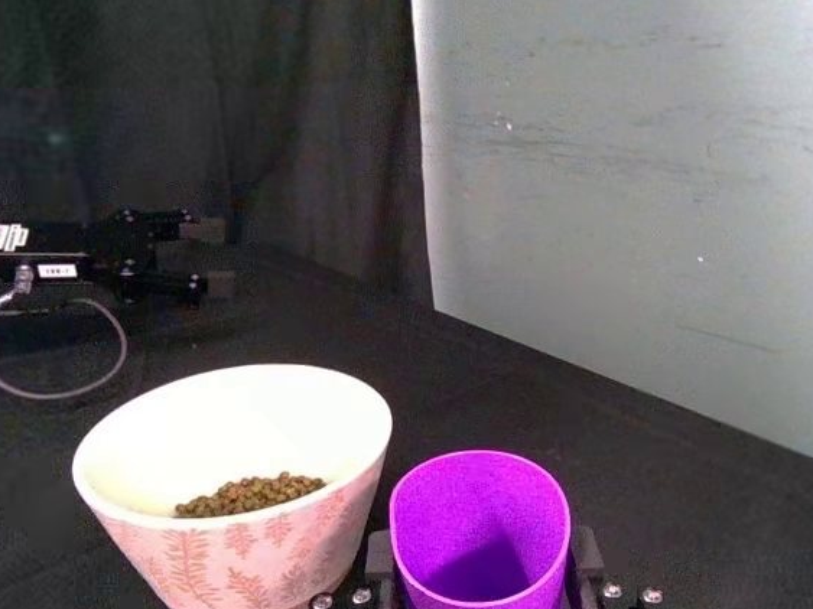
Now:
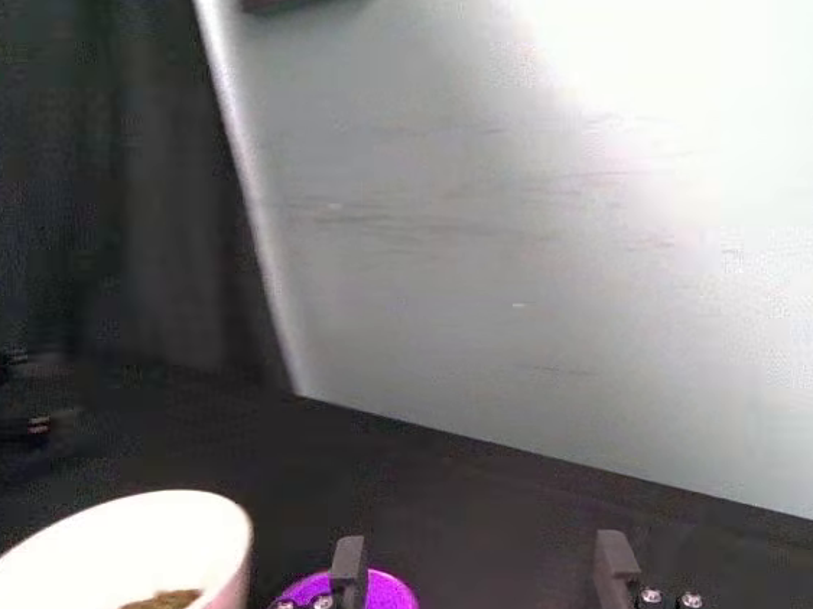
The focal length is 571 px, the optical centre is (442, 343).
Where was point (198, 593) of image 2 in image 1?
[325, 483]
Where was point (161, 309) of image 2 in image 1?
[318, 215]
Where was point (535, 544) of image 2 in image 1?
[706, 521]
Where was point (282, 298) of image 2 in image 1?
[435, 221]
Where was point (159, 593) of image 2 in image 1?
[285, 475]
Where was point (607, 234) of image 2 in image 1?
out of view
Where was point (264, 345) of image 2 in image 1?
[412, 266]
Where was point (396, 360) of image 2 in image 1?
[544, 302]
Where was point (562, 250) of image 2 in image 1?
[771, 198]
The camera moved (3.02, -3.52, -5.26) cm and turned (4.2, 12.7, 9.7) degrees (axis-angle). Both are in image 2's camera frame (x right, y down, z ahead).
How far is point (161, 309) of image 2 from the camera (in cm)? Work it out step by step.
In image 1: (318, 215)
Lens distortion: small
Without the rotation = (318, 215) rotated by (-4.2, -12.7, -9.7) degrees = (161, 285)
Disparity in y = 285 - 309 = -24 px
Pixels from centre = 285 - 343 = -58 px
Depth = (focal length × move down - pixels from centre × move ahead) / disparity = (571 × (-3.52) - (-58) × (-5.26)) / (-24) = (-2009.92 - 305.08) / (-24) = -2315 / (-24) = 96.5 cm
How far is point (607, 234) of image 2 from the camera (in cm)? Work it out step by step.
In image 1: out of view, so can't triangulate
Depth by eye ≈ 70.3 cm
